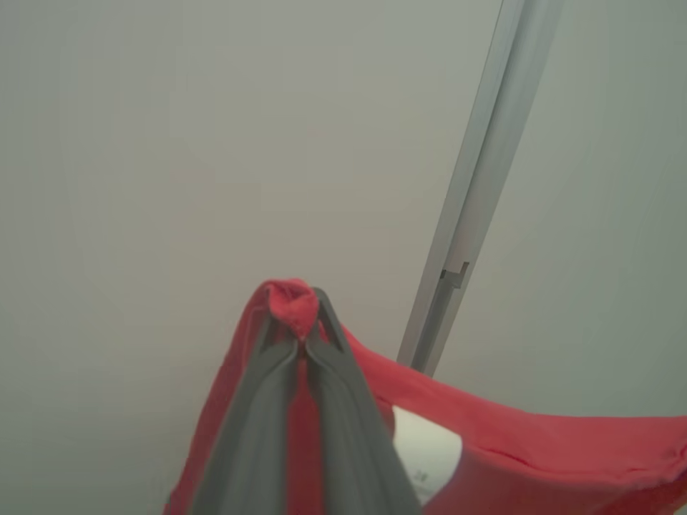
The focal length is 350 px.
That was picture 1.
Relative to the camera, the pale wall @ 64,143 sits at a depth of 0.231 m.
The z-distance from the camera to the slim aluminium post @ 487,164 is 0.406 m.
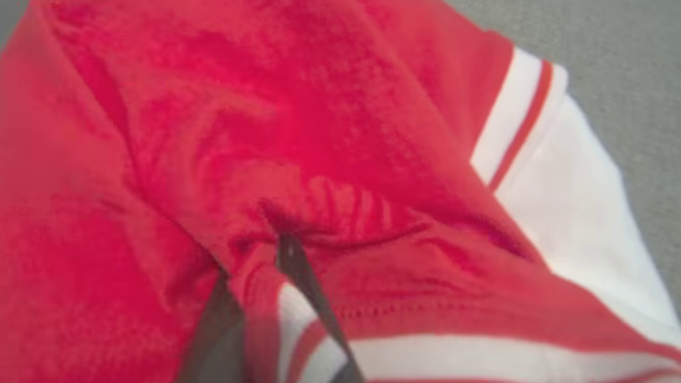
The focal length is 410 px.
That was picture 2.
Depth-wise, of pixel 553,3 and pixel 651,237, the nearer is pixel 651,237.
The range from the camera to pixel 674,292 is 0.166 m.
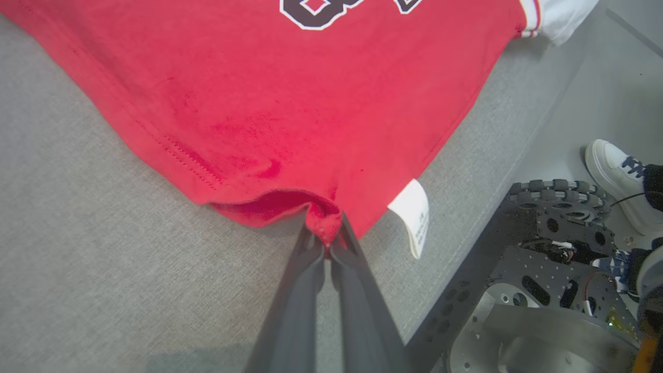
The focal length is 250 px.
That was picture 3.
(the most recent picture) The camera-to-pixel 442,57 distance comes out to 0.202 m.
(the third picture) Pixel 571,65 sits 0.259 m from the camera.
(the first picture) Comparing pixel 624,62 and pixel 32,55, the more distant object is pixel 624,62.
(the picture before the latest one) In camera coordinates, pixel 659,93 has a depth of 0.219 m.
